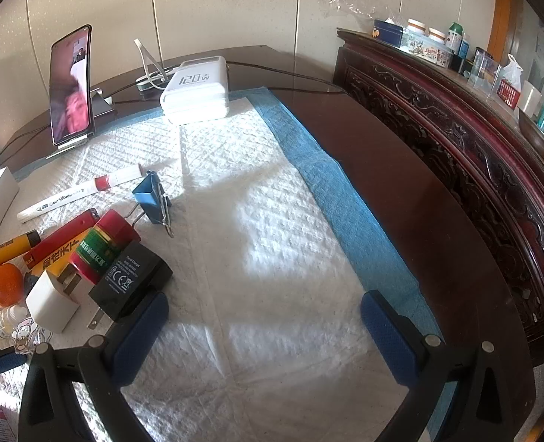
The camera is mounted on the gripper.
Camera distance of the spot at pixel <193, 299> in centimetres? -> 11.0 cm
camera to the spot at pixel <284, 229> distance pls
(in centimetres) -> 13.8 cm
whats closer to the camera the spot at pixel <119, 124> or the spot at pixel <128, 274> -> The spot at pixel <128, 274>
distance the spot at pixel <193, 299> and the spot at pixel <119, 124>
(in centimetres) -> 24.9 cm
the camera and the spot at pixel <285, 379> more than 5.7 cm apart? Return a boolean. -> True
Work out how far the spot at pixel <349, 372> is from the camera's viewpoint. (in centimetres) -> 8.9 cm
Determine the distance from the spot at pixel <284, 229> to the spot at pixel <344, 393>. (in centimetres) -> 9.8 cm
